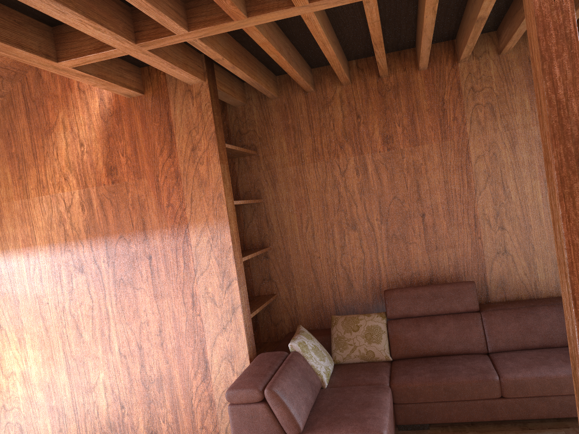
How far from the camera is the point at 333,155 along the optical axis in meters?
3.82

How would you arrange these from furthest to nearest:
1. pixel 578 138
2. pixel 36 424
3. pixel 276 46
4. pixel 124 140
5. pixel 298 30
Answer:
pixel 36 424 → pixel 124 140 → pixel 298 30 → pixel 276 46 → pixel 578 138

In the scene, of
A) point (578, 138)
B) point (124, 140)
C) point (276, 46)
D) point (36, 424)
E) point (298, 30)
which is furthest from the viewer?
point (36, 424)

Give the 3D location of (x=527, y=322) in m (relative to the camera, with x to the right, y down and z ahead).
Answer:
(1.50, 0.67, 3.28)

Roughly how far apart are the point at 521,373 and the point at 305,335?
4.32 feet

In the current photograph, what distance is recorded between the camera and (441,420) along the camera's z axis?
298cm

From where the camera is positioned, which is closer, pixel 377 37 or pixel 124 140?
pixel 377 37

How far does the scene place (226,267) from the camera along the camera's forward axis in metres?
3.16

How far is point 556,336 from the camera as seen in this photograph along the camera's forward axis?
10.5 ft

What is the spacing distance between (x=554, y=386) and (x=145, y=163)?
279 cm

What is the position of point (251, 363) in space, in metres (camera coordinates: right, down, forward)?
(-0.28, 0.86, 2.99)

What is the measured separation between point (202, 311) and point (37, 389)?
138 cm

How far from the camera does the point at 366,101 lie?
3.74 metres

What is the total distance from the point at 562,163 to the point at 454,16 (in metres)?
2.96

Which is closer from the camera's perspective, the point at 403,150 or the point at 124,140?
the point at 124,140

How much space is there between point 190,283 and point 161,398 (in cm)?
80

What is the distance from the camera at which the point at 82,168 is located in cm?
334

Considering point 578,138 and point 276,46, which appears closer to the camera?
point 578,138

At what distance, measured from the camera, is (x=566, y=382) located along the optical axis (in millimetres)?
2810

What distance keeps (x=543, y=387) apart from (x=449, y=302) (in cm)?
81

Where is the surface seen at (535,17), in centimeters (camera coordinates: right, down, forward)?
(23, -19, 48)

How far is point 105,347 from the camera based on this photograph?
3377 millimetres

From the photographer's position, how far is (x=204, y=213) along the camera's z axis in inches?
125
